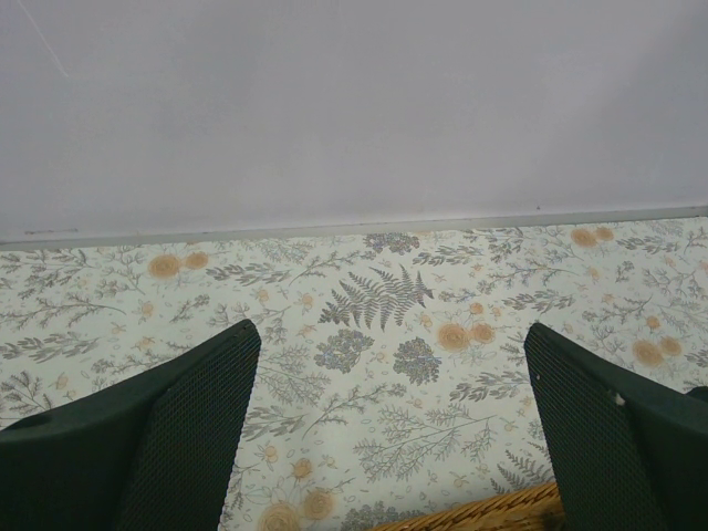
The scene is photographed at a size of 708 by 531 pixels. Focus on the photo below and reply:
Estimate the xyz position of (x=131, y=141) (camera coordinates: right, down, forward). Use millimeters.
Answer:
(-253, -142, 570)

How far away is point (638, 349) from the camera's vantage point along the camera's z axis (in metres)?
0.596

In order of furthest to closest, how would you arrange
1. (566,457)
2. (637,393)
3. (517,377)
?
(517,377), (566,457), (637,393)

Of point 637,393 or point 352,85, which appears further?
point 352,85

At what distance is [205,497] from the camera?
0.360 feet

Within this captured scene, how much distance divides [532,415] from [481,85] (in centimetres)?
39.4

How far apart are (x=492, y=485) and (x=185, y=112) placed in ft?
1.728

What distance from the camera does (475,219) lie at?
2.383ft

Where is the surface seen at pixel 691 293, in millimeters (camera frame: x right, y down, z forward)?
(502, 42, 655)

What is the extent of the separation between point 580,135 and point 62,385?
0.705 meters

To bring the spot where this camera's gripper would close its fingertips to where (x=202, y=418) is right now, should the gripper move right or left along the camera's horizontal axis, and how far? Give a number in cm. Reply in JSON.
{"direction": "left", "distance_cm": 4.6}

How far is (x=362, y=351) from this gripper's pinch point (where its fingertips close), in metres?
0.443

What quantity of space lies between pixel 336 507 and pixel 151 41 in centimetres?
49.4

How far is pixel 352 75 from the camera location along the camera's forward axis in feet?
1.734

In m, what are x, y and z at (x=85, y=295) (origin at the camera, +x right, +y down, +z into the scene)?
(-0.329, 0.038, 0.618)

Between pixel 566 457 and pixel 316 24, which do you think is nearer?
pixel 566 457

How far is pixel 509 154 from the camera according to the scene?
0.640 meters

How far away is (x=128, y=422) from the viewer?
0.079 meters

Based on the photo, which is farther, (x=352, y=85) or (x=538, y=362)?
(x=352, y=85)

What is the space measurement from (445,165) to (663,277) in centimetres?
37.6

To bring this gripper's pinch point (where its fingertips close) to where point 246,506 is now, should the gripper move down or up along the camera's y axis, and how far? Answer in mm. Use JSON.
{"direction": "down", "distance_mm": 217}

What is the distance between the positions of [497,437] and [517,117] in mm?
393

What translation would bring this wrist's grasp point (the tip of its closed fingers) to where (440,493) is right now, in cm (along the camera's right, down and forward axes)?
(7.8, 21.8, 33.7)

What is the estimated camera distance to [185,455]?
99 millimetres

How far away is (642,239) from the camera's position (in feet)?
2.354

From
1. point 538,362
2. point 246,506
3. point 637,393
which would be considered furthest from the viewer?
point 246,506

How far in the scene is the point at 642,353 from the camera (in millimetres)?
592
